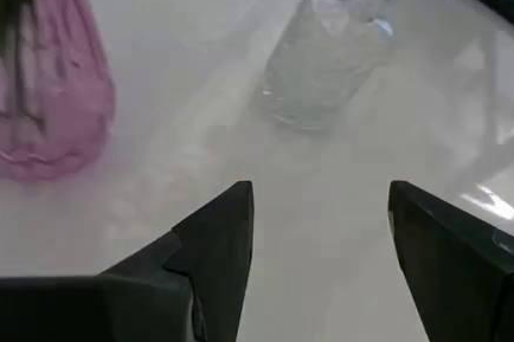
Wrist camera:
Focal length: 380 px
- Before grasping the pink vase seen at (23,95), should you move the gripper right? Answer yes or no.
- No
- In the gripper frame, how far must I translate up or down so I'm aligned with the pink vase seen at (23,95) in millimeters?
- Up by 16 millimetres
- Work out how far the pink vase seen at (23,95) is from the camera's viewpoint. Measure in millimeters.
- 161 millimetres
